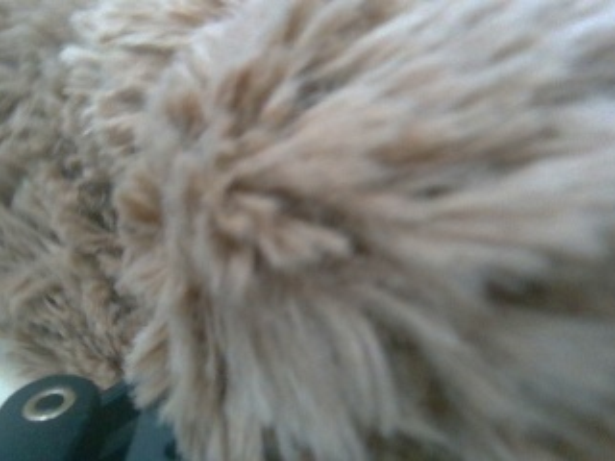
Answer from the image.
> Where along the depth axis is the spot at pixel 206,433, counting from the camera (meters)?
0.058 m
> Depth of the spot at pixel 58,412 from the viewer (meters)?
0.067 m
> Tell me the distance from the viewpoint to the spot at pixel 114,415. [meters]
0.071 m
> In this picture, how far from the camera is the spot at pixel 168,429 (meters)?
0.060 m
